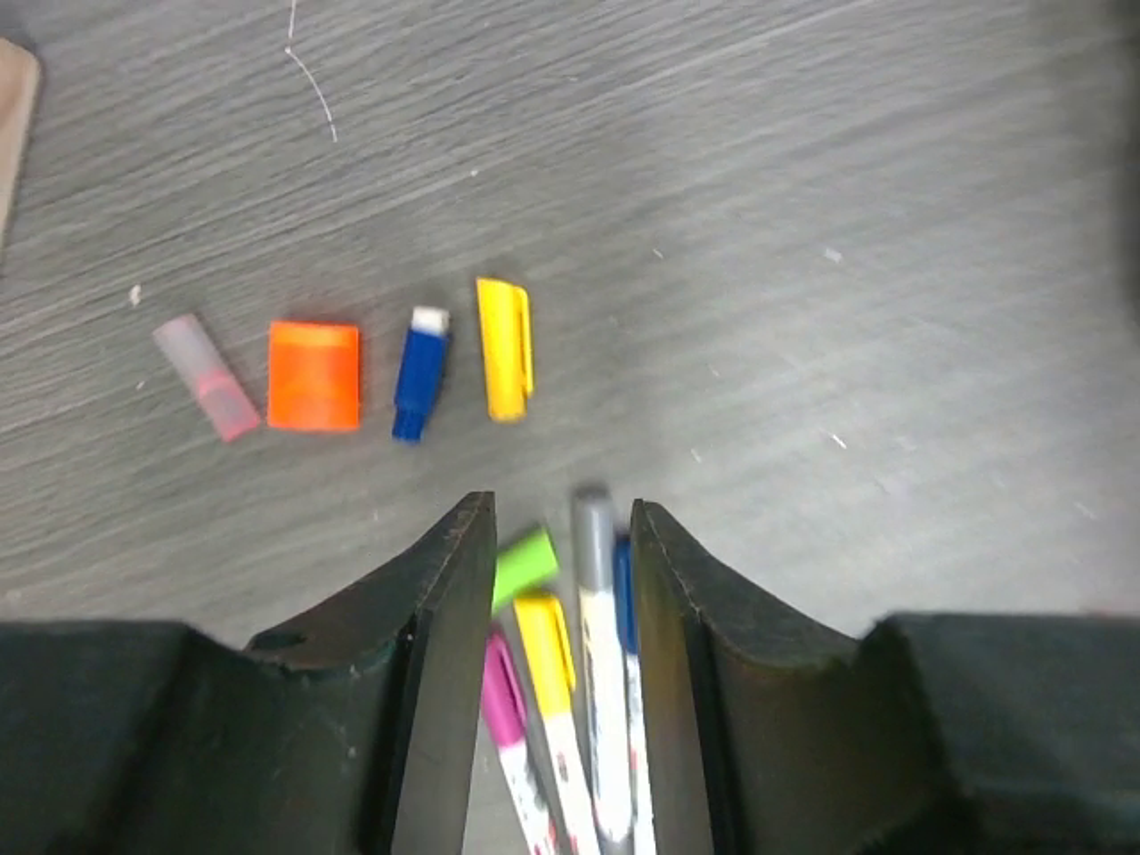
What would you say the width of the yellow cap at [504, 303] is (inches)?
Approximately 0.6 inches
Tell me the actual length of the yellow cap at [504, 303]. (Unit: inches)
Approximately 1.6 inches
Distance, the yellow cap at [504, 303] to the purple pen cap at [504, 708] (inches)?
Approximately 5.2 inches
